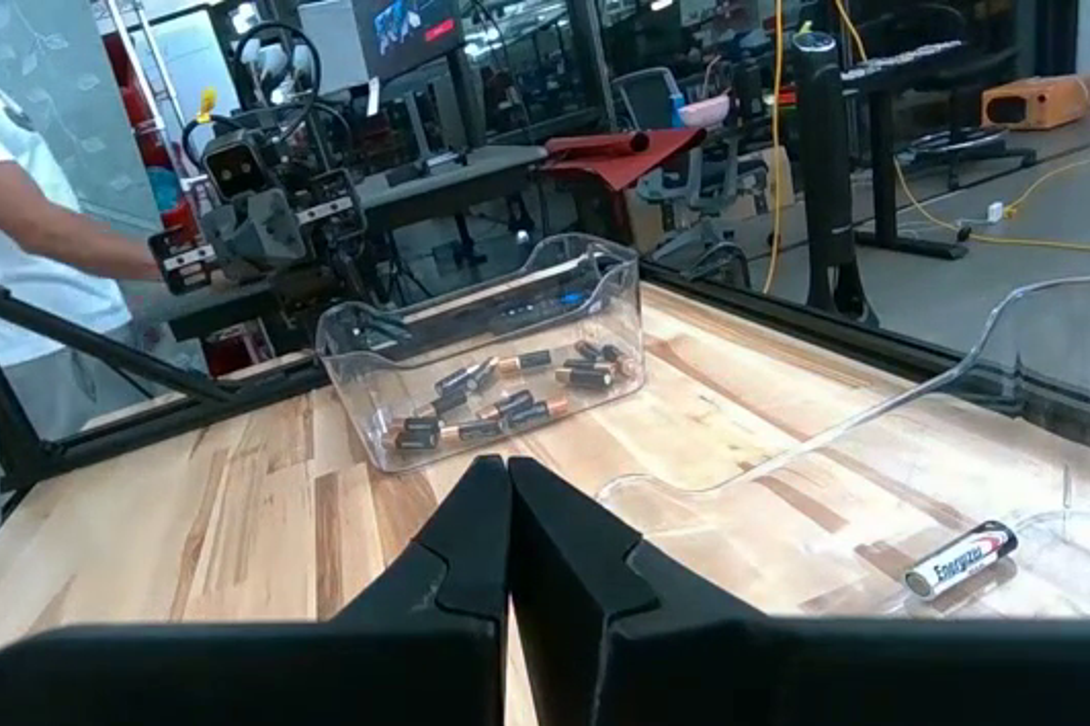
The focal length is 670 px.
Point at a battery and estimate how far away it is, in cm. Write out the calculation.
Pixel: (986, 542)
Edges: (911, 589), (1011, 529)
Apparent size = √((1011 − 911)² + (589 − 529)²) = 117 px
Physical size ≈ 4.9 cm
Depth = focal length × physical size ÷ apparent size = 670 × 4.9 ÷ 117 = 28.1 cm
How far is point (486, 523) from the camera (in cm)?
8.0
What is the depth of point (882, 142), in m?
2.815
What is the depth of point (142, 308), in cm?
117.3
